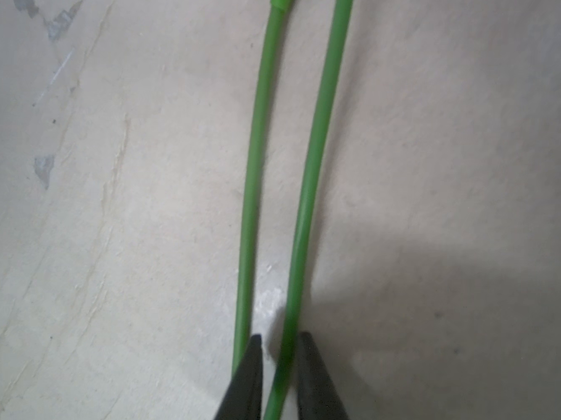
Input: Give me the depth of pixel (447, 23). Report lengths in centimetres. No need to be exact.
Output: 8 centimetres
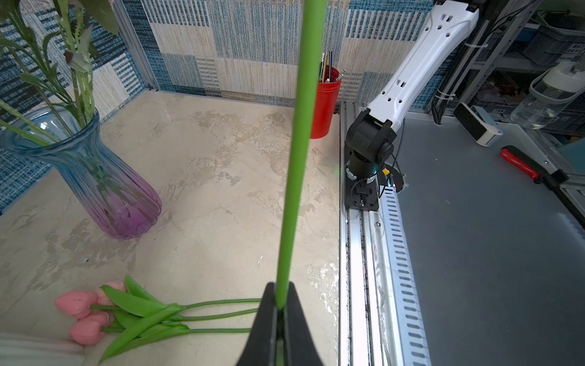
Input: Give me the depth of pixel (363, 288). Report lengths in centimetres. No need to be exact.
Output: 36 centimetres
